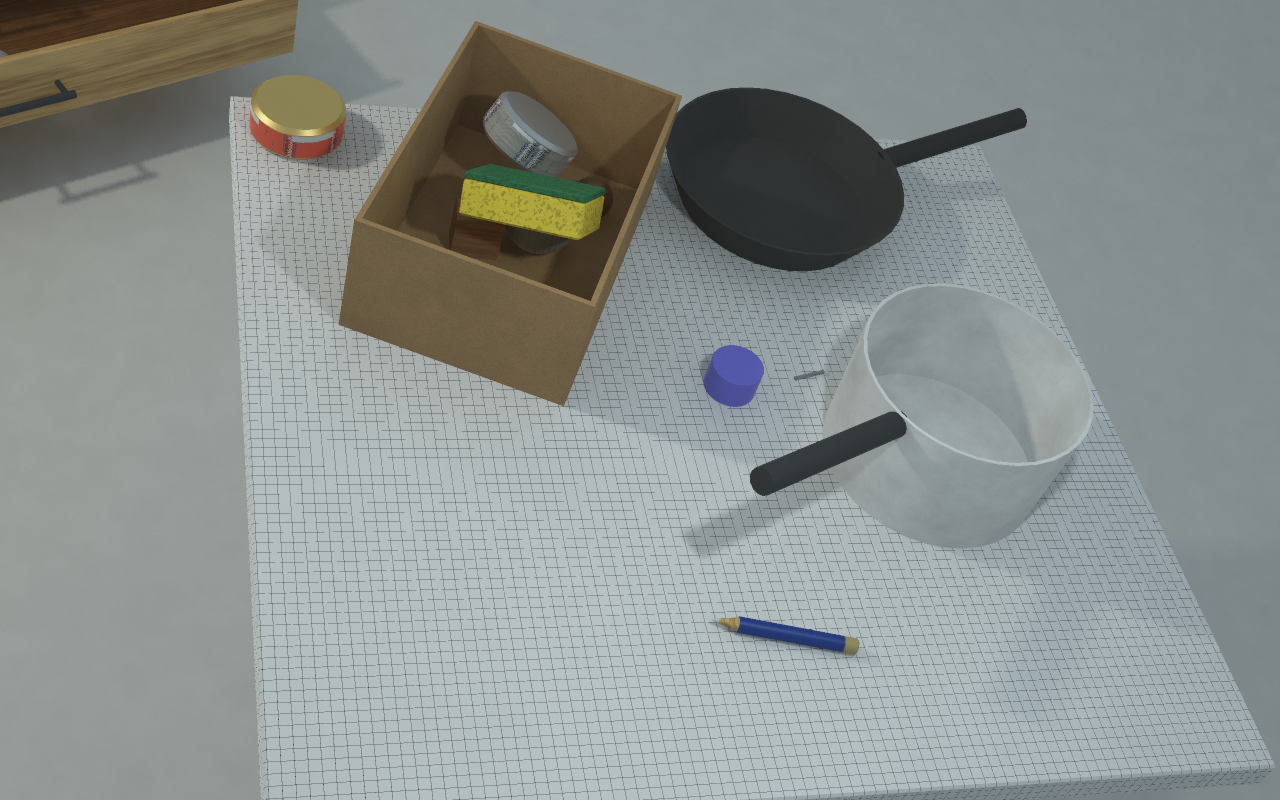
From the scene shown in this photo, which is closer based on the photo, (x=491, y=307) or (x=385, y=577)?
(x=385, y=577)

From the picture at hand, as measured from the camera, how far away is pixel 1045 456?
141.7cm

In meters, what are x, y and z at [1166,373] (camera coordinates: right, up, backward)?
(0.837, 0.042, -2.602)

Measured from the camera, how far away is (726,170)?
1619mm

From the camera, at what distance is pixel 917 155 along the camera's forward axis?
1643mm

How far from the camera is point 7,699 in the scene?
5.823ft

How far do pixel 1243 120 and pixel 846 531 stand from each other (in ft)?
7.082

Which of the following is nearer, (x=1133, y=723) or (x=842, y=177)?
(x=1133, y=723)

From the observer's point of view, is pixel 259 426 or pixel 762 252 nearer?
pixel 259 426

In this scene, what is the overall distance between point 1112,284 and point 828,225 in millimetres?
1270

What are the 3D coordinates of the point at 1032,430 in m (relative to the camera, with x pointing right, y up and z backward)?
(0.346, -0.027, -1.443)

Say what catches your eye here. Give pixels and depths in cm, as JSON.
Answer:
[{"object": "pot", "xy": [959, 397], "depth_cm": 148.3}]

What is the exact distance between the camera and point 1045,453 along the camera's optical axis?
4.656 ft

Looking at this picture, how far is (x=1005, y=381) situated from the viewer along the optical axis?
1.457 metres

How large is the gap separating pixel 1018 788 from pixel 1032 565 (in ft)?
0.702

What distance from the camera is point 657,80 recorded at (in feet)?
9.155

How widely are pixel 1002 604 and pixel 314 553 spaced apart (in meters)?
0.555

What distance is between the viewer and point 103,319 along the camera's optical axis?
2156 millimetres
